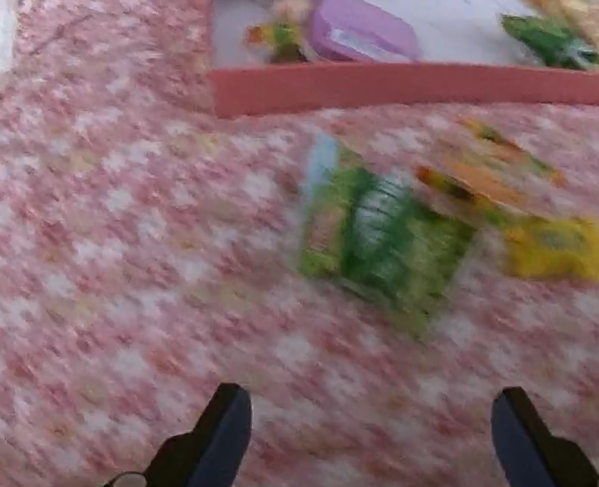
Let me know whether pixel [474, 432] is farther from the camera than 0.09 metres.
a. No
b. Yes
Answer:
b
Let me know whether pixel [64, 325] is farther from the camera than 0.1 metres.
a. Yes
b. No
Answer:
a
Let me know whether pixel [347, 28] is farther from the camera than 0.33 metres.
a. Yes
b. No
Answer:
b
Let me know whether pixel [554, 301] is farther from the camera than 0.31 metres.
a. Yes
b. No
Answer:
b
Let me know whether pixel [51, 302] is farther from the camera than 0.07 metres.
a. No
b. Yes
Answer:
b
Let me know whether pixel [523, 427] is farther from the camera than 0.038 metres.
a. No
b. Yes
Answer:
b
